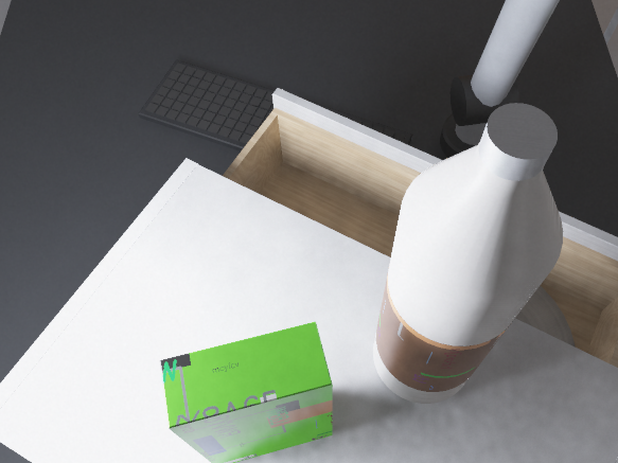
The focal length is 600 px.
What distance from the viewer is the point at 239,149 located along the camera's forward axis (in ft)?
3.214

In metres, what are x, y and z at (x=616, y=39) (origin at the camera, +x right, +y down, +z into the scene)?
(1.180, -0.738, 2.239)

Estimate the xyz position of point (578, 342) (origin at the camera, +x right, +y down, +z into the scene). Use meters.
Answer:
(0.303, 0.125, 0.654)

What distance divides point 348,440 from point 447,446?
82mm

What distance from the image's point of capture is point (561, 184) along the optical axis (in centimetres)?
93.5

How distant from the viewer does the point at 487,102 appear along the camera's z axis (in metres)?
0.840

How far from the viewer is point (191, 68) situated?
41.38 inches

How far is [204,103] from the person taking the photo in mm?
1013

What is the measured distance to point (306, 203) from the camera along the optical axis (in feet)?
2.472

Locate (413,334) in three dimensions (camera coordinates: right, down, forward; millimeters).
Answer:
(67, 65, 376)

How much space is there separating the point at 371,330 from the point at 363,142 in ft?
0.767

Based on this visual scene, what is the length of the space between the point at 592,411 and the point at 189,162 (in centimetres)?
44.6

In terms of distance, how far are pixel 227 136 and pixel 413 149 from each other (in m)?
0.417

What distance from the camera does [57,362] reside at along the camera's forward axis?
530mm

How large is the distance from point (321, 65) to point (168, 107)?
0.277 metres

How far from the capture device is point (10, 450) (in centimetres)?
77.2

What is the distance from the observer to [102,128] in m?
1.014
